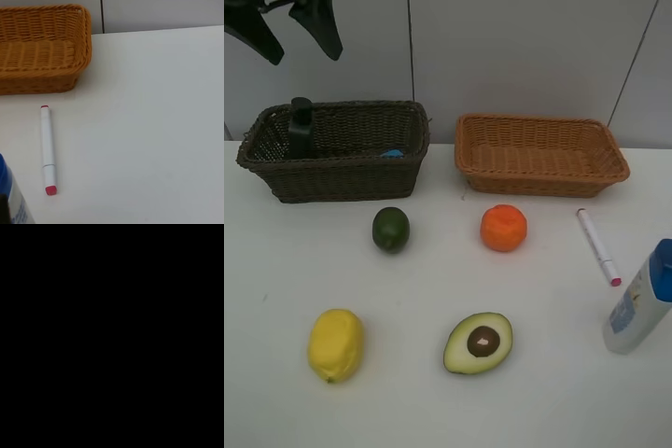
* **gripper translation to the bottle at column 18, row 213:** Left: 8.5 cm, down: 9.8 cm and forward: 12.4 cm.
